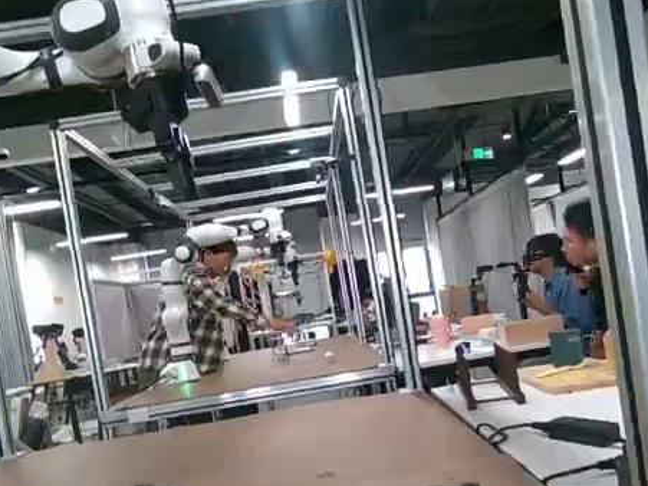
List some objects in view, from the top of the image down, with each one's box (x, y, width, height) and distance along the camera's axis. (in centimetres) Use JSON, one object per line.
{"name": "silver metal frame", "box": [59, 78, 280, 51], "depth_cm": 227.9}
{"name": "silver metal frame", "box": [62, 129, 113, 82], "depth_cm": 246.3}
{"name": "green exit sign", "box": [473, 147, 21, 13], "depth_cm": 658.1}
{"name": "pink bottle", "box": [430, 313, 23, 34], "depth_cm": 281.9}
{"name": "black power adapter", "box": [532, 417, 90, 30], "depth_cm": 88.2}

